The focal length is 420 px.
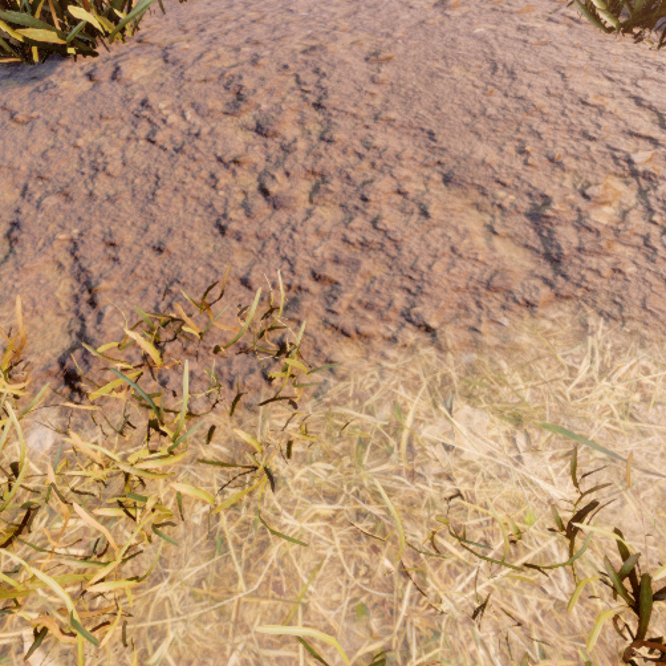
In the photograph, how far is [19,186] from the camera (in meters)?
3.35

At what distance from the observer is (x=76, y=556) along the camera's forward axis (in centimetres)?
175

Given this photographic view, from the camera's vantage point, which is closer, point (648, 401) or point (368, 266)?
point (648, 401)

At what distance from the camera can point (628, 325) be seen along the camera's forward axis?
2.38 m

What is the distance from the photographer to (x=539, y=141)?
3337mm

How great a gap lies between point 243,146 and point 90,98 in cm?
170

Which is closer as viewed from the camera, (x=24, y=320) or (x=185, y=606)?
(x=185, y=606)

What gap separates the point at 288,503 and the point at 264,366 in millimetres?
740

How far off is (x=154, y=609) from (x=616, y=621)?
1.69 m

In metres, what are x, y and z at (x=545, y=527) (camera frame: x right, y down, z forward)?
(0.90, 0.82, 1.80)

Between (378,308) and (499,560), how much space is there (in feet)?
4.68

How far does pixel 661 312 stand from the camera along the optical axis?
2.41 meters

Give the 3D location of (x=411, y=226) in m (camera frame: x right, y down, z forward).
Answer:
(0.55, -0.74, 2.95)

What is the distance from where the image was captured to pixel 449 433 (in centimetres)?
209

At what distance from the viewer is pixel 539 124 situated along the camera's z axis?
3459 millimetres

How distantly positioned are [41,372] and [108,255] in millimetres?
940

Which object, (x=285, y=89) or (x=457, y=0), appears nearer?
(x=285, y=89)

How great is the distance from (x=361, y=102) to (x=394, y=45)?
1.20m

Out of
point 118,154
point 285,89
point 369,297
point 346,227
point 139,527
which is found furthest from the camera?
point 285,89

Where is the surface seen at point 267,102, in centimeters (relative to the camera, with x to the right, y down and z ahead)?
(-60, -208, 384)

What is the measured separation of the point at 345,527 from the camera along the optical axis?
1.83 metres

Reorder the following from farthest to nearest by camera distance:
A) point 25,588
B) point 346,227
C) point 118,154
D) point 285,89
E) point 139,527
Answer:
1. point 285,89
2. point 118,154
3. point 346,227
4. point 25,588
5. point 139,527

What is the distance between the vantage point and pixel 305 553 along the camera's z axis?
1770 millimetres
